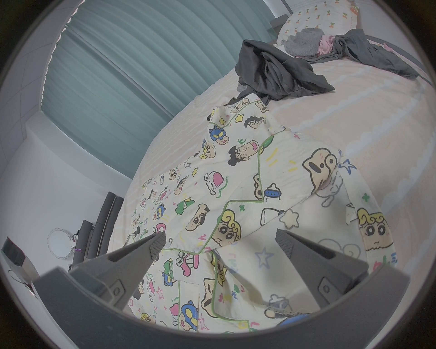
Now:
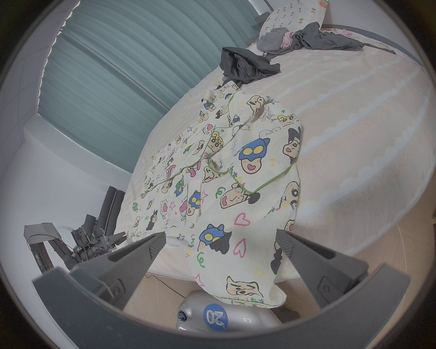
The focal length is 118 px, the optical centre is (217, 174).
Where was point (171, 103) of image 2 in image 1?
[175, 110]
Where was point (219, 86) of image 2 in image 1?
[233, 100]
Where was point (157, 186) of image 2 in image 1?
hidden
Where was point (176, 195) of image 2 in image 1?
[165, 282]
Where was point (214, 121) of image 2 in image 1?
[225, 168]
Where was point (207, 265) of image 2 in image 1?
out of view
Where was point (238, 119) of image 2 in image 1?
[276, 194]
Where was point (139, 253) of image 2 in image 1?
on the gripper
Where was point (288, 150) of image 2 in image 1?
out of view
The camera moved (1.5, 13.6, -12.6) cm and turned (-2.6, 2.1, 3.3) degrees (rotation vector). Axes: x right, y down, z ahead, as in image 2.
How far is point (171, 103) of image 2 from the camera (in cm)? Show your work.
Match in image 1: (175, 110)
Lens distortion: too large to triangulate
Depth ≈ 137.0 cm
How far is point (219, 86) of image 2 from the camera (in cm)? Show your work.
Match in image 1: (233, 100)
Lens distortion: too large to triangulate
Depth ≈ 42.8 cm
